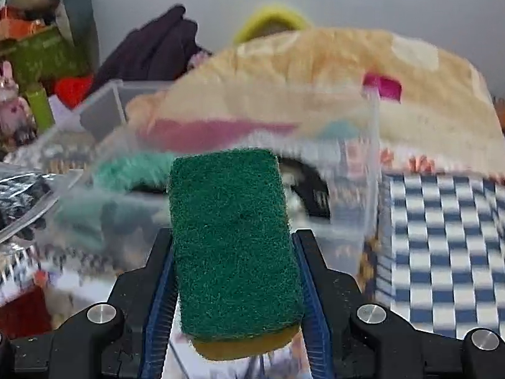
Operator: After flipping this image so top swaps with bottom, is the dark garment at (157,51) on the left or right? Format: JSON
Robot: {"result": "left"}
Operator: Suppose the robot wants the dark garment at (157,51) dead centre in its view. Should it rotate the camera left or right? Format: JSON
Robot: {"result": "left"}
